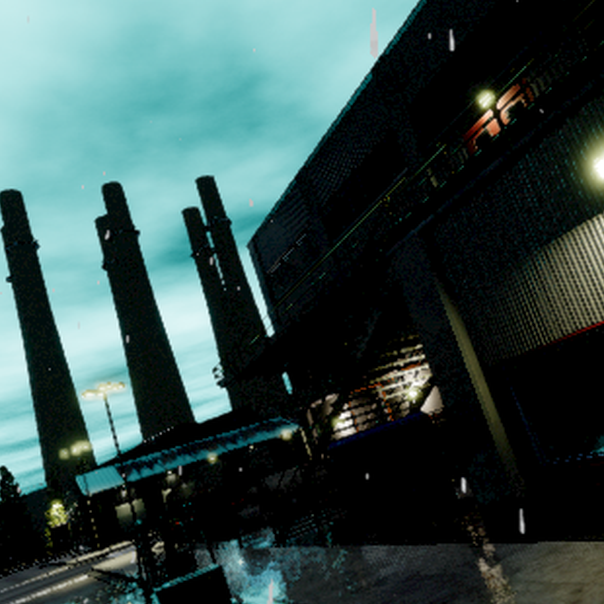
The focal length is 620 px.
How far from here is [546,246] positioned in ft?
26.2

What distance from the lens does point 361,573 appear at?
10172mm

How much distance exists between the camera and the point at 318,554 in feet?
45.0

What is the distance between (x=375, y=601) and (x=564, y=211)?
565cm

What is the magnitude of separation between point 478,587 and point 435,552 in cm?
273

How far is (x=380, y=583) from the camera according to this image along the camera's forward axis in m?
9.04

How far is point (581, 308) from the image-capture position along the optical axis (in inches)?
301

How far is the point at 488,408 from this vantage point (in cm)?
931

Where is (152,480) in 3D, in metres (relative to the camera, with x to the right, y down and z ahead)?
(-16.38, 19.93, 70.81)

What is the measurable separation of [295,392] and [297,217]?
29.3 ft

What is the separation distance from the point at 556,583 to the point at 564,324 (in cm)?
320

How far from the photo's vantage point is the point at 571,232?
760 cm

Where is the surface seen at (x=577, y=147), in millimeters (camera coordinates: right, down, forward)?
(3346, -1871, 7325)

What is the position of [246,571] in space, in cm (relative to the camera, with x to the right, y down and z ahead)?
(-126, 639, 1483)

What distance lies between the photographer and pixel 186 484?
198 feet

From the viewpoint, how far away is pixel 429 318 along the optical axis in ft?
33.1
